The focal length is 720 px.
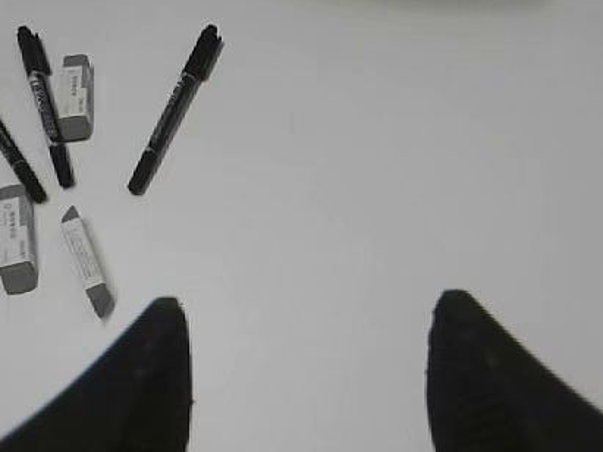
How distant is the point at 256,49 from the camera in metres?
0.460

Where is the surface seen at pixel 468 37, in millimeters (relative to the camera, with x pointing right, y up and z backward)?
(108, 122, -461)

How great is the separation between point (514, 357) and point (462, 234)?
28.8 cm

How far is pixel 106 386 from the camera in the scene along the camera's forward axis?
8.9cm

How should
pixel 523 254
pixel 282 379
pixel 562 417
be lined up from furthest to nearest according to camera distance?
1. pixel 523 254
2. pixel 282 379
3. pixel 562 417

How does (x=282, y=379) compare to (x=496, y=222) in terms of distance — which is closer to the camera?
(x=282, y=379)

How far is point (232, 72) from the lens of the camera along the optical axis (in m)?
0.448

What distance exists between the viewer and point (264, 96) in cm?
43.7

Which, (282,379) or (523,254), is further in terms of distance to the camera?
(523,254)

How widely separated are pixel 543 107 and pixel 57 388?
308mm

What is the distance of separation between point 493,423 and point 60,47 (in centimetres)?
43.6

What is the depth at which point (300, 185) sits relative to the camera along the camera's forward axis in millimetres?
398

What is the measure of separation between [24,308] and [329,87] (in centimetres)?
21.3

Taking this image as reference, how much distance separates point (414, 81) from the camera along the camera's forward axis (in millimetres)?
441

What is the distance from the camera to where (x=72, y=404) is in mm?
85

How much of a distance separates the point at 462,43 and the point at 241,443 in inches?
11.20

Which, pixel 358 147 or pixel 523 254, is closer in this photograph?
pixel 523 254

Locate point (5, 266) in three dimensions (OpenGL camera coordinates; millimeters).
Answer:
(-147, -20, -364)

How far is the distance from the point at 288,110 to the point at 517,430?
36.2 cm

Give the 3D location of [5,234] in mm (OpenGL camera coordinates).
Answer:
(-151, -4, -375)

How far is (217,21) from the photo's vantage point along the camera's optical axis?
1.560ft

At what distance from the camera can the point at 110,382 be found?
0.295ft

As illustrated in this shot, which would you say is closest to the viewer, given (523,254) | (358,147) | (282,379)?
(282,379)
